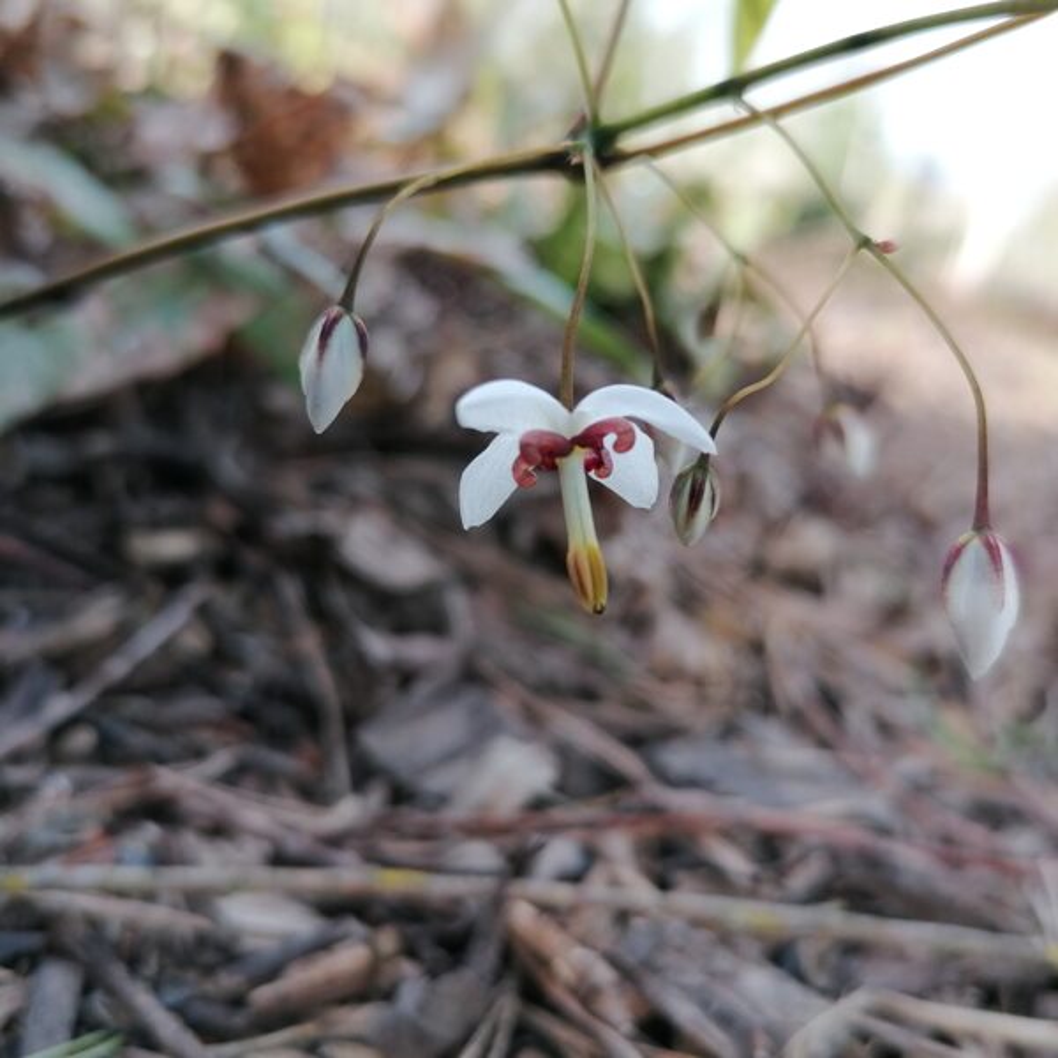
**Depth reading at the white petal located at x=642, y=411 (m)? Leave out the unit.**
0.088

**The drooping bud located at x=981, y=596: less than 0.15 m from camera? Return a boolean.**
True

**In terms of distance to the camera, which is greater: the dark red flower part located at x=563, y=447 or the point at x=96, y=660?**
point at x=96, y=660

